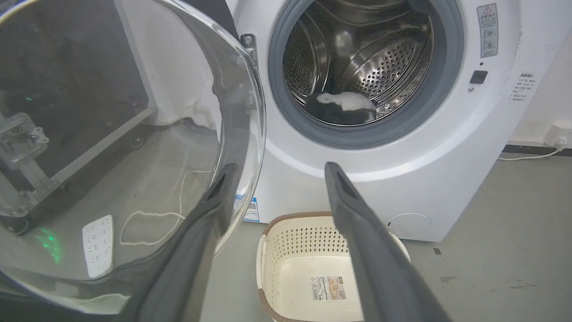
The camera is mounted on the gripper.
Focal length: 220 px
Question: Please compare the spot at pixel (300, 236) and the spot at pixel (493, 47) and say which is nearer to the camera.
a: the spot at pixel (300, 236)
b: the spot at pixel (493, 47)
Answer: b

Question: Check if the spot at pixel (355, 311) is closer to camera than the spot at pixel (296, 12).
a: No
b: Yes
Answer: a

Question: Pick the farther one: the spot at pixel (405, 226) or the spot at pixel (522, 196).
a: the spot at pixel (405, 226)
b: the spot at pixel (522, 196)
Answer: b

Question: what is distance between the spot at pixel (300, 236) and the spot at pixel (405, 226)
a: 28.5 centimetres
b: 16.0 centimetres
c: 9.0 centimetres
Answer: a

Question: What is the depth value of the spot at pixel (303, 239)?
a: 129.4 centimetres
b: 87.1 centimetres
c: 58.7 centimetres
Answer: c

